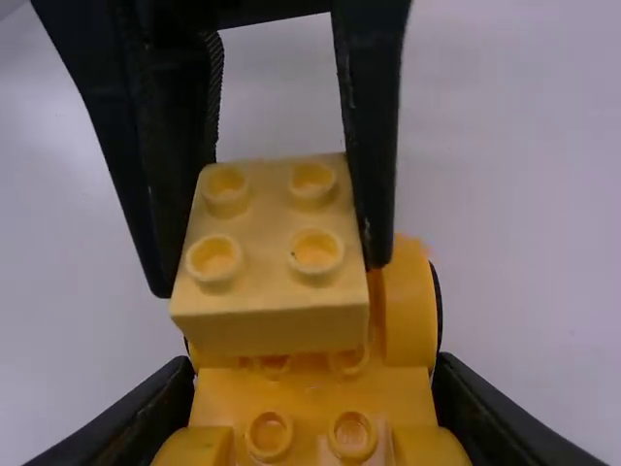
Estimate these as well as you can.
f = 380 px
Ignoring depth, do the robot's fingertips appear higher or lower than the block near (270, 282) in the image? Lower.
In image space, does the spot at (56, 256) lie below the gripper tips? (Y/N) N.
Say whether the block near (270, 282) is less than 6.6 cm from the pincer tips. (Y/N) Y.
